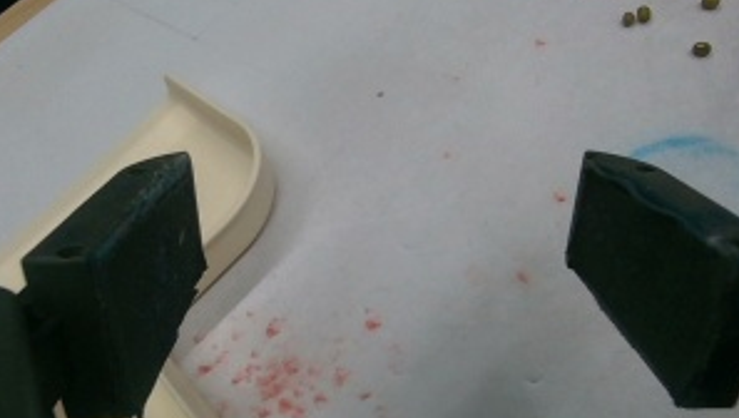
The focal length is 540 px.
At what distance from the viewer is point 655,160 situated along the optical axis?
16.5cm

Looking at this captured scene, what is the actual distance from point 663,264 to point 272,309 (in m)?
0.118

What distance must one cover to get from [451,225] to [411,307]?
0.030 m

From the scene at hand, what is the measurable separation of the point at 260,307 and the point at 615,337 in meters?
0.105

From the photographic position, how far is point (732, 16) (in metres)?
0.188

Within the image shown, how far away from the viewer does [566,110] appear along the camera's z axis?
18.6 cm

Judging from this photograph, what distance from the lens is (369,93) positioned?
21.8 centimetres

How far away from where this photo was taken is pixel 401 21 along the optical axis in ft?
0.784

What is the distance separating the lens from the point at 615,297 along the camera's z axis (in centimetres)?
9.9

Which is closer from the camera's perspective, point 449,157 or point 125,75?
point 449,157

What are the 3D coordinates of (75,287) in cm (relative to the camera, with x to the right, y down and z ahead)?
(-3.9, 1.1, 7.1)

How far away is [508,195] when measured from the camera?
173mm

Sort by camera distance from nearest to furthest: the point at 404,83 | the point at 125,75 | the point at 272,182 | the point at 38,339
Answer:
the point at 38,339
the point at 272,182
the point at 404,83
the point at 125,75

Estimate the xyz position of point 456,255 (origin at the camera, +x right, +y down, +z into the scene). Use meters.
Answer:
(0.027, 0.014, 0.166)

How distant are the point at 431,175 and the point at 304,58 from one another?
0.095 m

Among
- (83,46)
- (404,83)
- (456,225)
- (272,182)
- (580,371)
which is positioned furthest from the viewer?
(83,46)

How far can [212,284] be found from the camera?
0.184 m

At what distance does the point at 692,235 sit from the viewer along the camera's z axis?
8.0 cm

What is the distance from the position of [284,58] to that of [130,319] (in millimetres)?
189

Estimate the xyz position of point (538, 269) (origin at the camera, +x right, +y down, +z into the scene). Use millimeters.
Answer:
(48, 18, 155)

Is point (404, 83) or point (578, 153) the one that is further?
point (404, 83)

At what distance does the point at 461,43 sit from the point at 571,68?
0.149 ft
